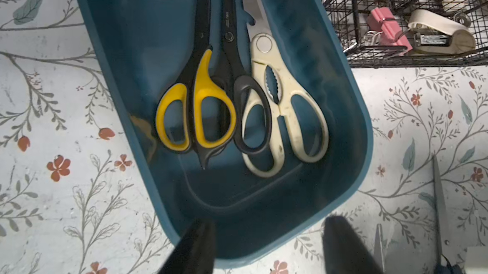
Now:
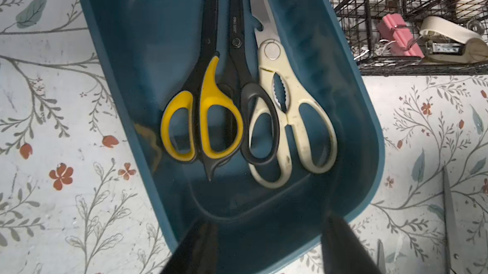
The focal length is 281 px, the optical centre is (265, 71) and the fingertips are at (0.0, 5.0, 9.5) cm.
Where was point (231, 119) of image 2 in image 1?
[224, 110]
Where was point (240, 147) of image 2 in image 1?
[233, 137]
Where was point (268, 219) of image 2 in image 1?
[261, 207]
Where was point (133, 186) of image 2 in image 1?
[129, 177]
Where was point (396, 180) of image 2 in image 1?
[387, 169]
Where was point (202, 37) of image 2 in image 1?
[195, 31]
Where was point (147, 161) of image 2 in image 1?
[144, 152]
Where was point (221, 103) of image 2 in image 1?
[214, 95]
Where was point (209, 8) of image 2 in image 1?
[201, 3]
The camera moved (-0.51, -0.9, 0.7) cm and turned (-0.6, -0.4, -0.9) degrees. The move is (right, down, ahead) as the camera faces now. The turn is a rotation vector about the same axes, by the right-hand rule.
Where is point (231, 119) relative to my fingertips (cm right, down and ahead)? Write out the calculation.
Same point in image 1: (224, 110)
Lens distortion: small, but non-square pixels can throw off triangulation
Estimated depth ≈ 23.7 cm
Right of the camera ≈ -2.8 cm
Down from the camera ≈ 3.8 cm
Offset = (right, down, depth) - fingertips = (-2.8, 3.8, 23.7) - (0.0, 5.0, 9.5) = (-2.8, -1.2, 14.2) cm
Between the fingers? no
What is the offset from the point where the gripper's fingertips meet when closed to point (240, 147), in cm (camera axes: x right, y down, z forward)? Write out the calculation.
Same point in image 1: (233, 137)
Lens distortion: small, but non-square pixels can throw off triangulation
Estimated depth ≈ 23.2 cm
Right of the camera ≈ -2.0 cm
Down from the camera ≈ 5.8 cm
Offset = (right, down, depth) - fingertips = (-2.0, 5.8, 23.2) - (0.0, 5.0, 9.5) = (-2.0, 0.8, 13.7) cm
Between the fingers? no
